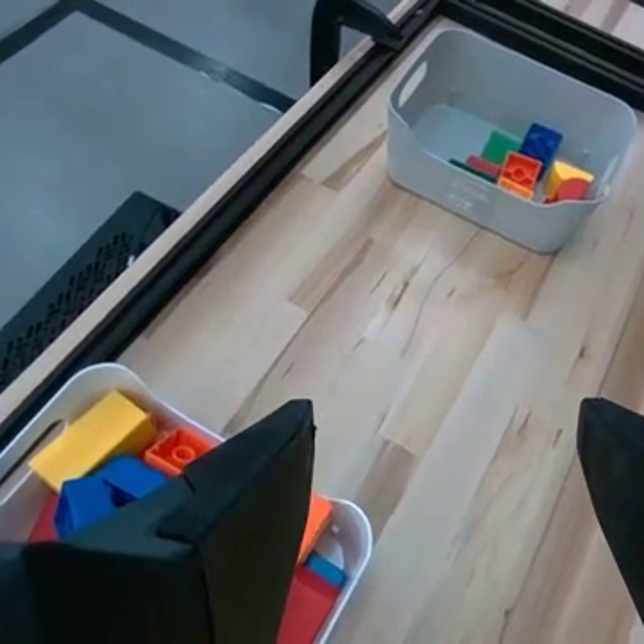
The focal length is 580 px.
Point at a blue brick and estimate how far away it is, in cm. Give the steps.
Location: (86, 503)
Edges: (53, 515), (107, 487)
Size in the image = √((107 - 53)² + (515 - 487)²) = 61 px
Actual size ≈ 3.2 cm
Distance from the camera = focal length · actual size / size in the image = 580 · 3.2 / 61 = 30.4 cm
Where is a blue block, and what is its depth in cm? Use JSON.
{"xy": [321, 566], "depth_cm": 31.9}
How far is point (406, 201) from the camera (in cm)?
53.1
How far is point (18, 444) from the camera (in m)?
0.311
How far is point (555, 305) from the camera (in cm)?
49.9
